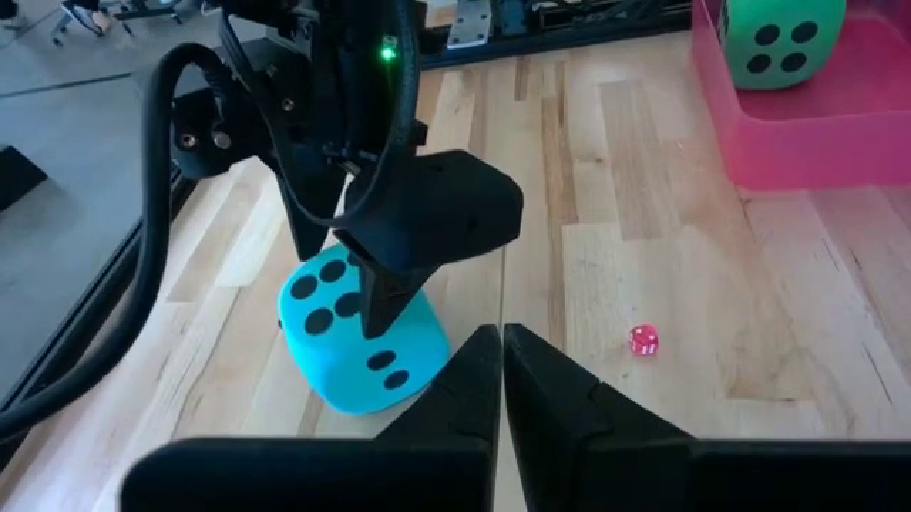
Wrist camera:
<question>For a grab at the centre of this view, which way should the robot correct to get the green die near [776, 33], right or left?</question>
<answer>right</answer>
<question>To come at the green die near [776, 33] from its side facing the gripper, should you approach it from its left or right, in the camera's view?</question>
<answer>left</answer>
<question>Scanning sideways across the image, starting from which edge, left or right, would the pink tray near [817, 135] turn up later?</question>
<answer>left</answer>
